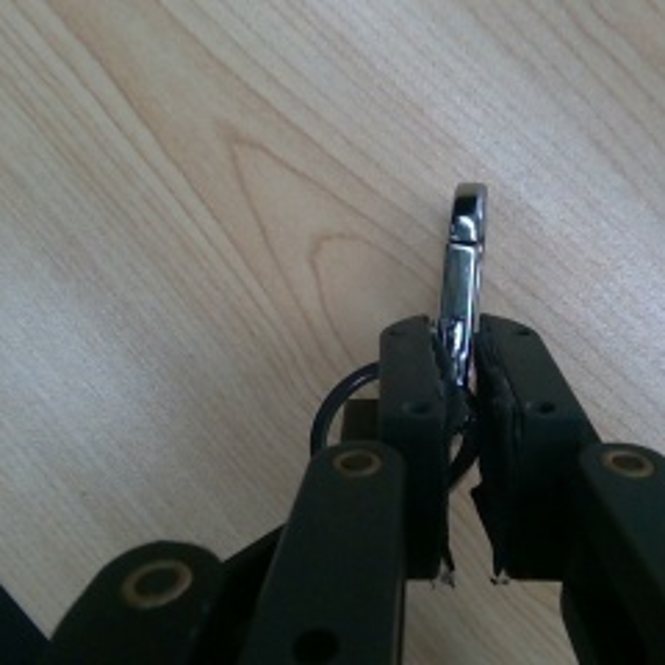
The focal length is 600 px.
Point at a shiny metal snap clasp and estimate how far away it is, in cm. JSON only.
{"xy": [464, 261], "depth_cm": 9.5}
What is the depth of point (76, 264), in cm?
12.8
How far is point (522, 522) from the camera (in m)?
0.079
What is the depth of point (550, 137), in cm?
12.7
